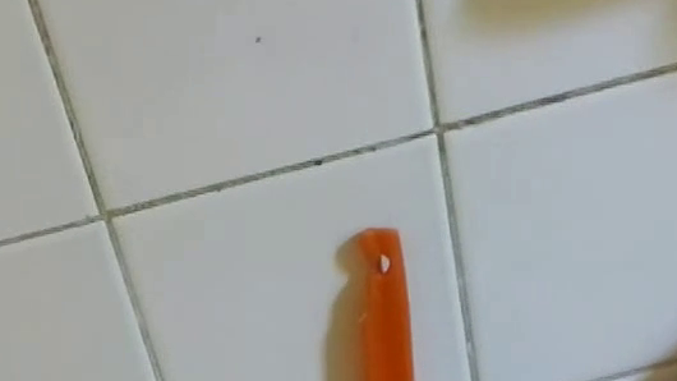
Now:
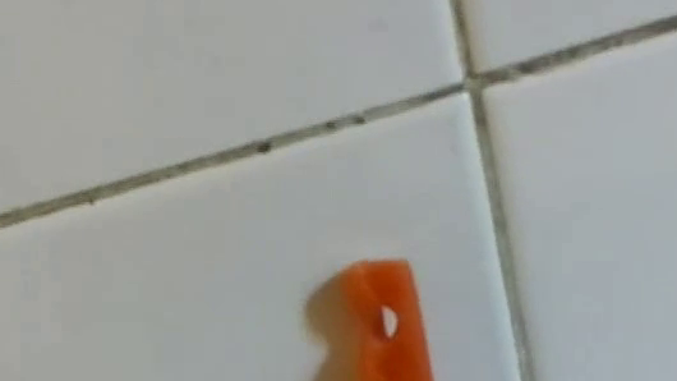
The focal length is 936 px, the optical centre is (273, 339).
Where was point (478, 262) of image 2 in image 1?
[437, 230]
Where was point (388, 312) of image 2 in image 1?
[384, 258]
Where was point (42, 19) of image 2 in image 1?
[200, 90]
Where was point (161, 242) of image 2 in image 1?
[257, 214]
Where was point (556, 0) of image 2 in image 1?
[487, 85]
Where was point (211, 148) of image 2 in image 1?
[289, 162]
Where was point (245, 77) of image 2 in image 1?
[311, 123]
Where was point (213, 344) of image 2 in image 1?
[282, 273]
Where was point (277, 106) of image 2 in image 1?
[328, 140]
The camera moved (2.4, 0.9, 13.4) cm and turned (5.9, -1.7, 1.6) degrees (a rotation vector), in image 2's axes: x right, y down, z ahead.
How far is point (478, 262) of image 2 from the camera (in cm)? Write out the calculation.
In image 1: (437, 230)
Lens distortion: small
With the camera's turn undone = (437, 230) rotated by (-5.9, 1.7, -1.6) degrees = (463, 322)
Parallax in y = 322 − 262 = 60 px
Pixels from centre = 322 − 339 = -17 px
Depth = (focal length × move down − pixels from centre × move ahead) ÷ parallax = (936 × 0.9 − (-17) × 13.4) ÷ 60 = (842.4 − (-227.8)) ÷ 60 = 1070.2 ÷ 60 = 17.8 cm
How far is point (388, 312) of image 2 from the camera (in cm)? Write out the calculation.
In image 1: (384, 258)
Lens distortion: small
With the camera's turn undone = (384, 258) rotated by (-5.9, 1.7, -1.6) degrees = (411, 351)
Parallax in y = 351 − 312 = 39 px
Pixels from centre = 351 − 339 = 12 px
Depth = (focal length × move down − pixels from centre × move ahead) ÷ parallax = (936 × 0.9 − 12 × 13.4) ÷ 39 = (842.4 − 160.8) ÷ 39 = 681.6 ÷ 39 = 17.5 cm
